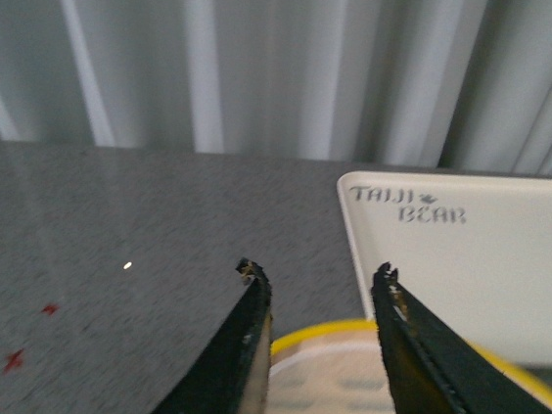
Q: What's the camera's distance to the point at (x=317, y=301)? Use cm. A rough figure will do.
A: 34 centimeters
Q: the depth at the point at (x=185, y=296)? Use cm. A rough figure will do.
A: 34 centimeters
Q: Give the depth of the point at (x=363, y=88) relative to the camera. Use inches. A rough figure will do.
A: 20 inches
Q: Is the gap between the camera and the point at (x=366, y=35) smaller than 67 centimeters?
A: Yes
